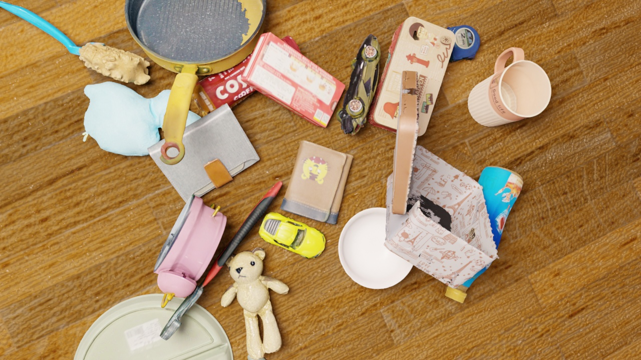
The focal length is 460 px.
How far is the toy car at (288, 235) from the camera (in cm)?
70.1
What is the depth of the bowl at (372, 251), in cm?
70.0
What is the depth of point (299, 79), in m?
0.666
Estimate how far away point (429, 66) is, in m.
0.684
